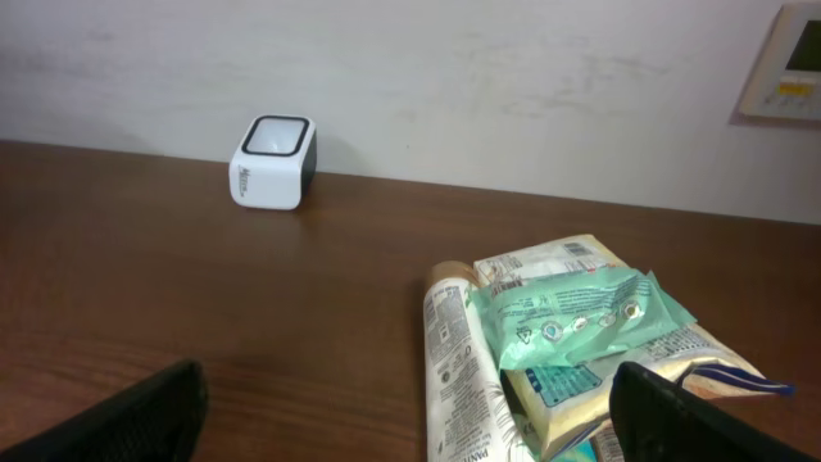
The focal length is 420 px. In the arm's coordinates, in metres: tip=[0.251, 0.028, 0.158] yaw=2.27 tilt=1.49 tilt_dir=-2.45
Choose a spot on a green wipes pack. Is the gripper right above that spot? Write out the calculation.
Green wipes pack: at (562, 320)
Going straight down, the gripper lands: below the image
Gap right in the image: about 0.101 m
Gap up in the image: about 0.133 m
Image right, in the arm's axes = (cos(yaw), sin(yaw)) = (cos(2.27), sin(2.27)) = (-0.644, 0.765)
Image up, in the arm's axes = (-sin(yaw), cos(yaw)) = (-0.765, -0.644)
Move = gap right * image right + gap up * image up = 0.101 * (-0.644, 0.765) + 0.133 * (-0.765, -0.644) = (-0.167, -0.008) m
Target = tip + move = (0.251, 0.028) + (-0.167, -0.008) = (0.084, 0.020) m
Length of the move = sqrt((-0.167)^2 + (-0.008)^2) = 0.167 m
Lined up (within 0.02 m)? 0.167 >= 0.02, so no
